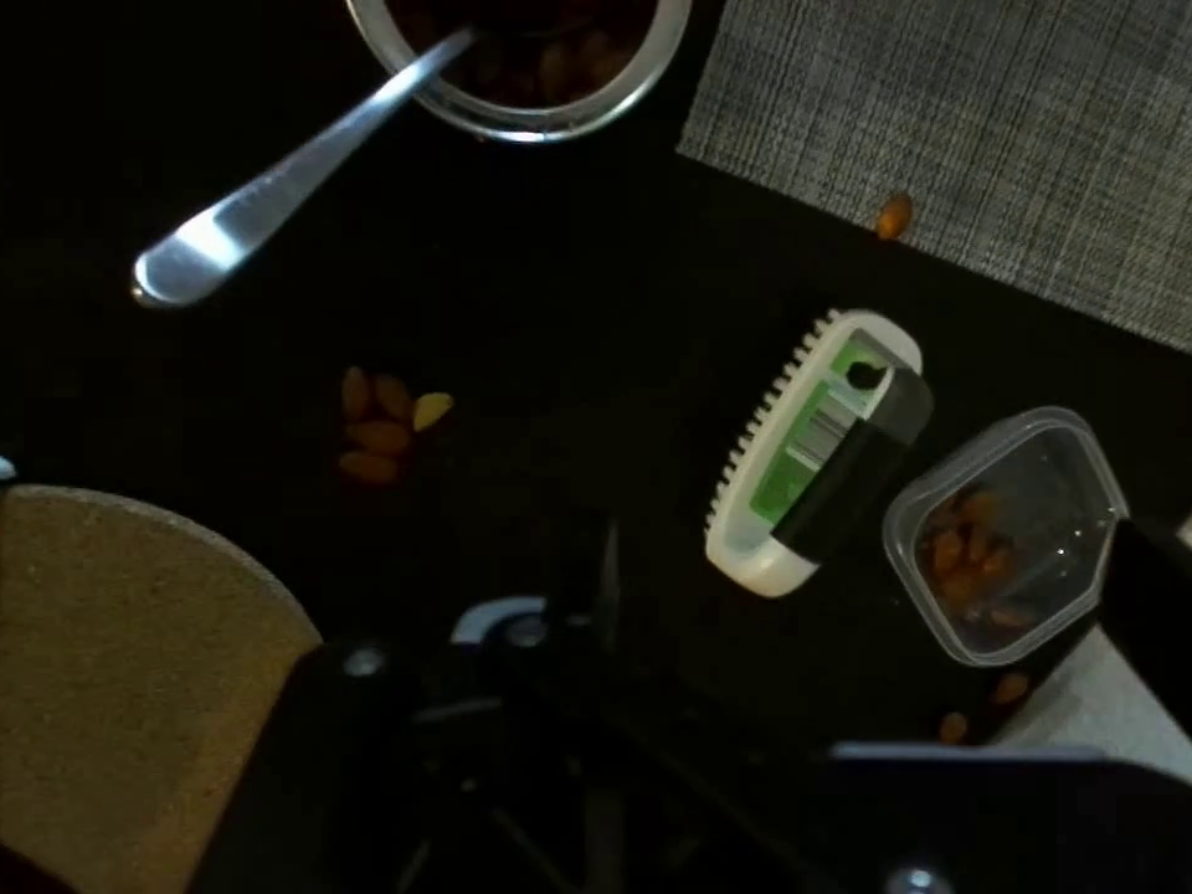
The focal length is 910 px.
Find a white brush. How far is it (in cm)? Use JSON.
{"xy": [816, 452], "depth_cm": 30.4}
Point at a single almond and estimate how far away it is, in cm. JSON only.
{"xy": [895, 216], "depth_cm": 32.6}
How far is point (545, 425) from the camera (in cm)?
32.1
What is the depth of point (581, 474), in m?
0.33
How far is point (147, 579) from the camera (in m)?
0.30
